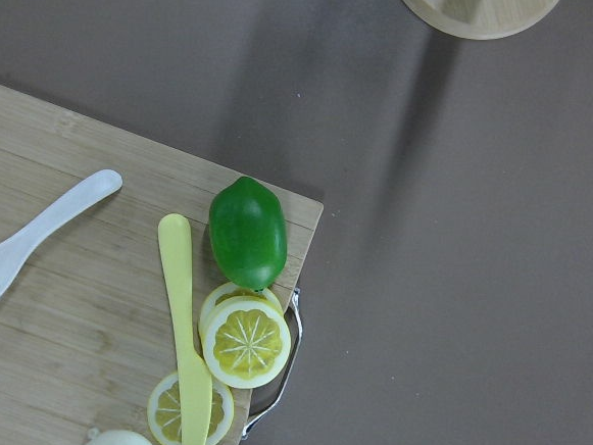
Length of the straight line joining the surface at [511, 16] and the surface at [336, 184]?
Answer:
17.9 centimetres
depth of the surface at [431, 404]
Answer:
35.1 centimetres
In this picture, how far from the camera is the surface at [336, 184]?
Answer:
34.9 centimetres
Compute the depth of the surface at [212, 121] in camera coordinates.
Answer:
34.5 centimetres
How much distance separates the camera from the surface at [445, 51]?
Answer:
35.5 centimetres
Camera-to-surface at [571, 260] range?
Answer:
35.9 centimetres
